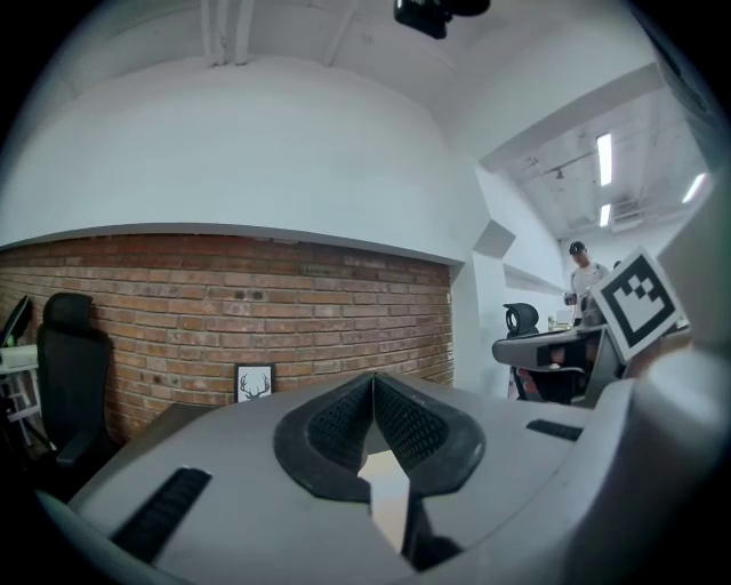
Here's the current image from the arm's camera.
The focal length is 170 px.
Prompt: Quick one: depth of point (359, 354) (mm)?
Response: Roughly 742 millimeters.

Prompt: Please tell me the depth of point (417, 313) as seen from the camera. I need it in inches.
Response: Roughly 35.9 inches.

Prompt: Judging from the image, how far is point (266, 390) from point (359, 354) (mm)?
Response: Roughly 403 millimeters.

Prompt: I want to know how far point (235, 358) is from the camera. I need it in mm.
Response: Roughly 530 millimeters.

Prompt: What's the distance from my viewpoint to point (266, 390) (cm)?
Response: Roughly 52.2 centimeters.

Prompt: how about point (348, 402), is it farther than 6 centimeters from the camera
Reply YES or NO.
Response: YES.

